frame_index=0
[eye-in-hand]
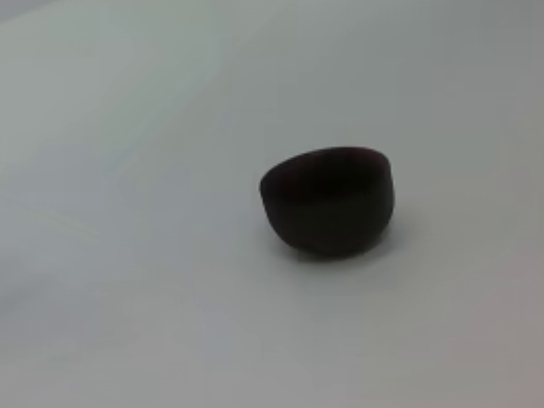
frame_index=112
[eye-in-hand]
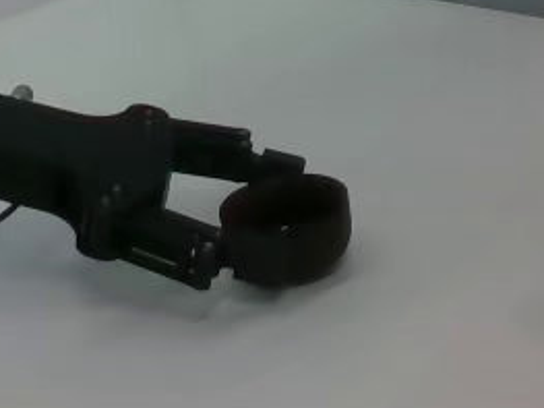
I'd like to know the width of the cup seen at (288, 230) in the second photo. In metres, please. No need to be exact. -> approximately 0.05 meters
